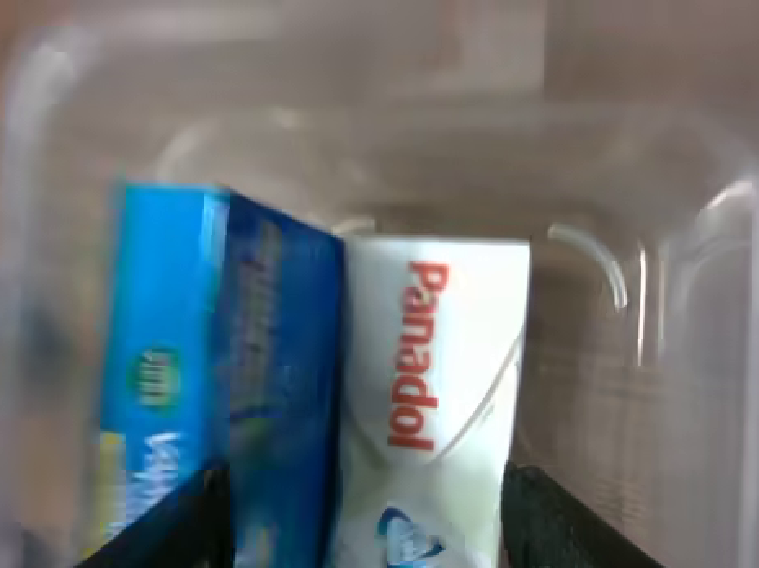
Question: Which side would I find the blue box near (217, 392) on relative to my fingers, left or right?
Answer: left

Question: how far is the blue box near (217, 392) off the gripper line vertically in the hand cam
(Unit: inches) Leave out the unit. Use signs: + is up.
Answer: 0.7

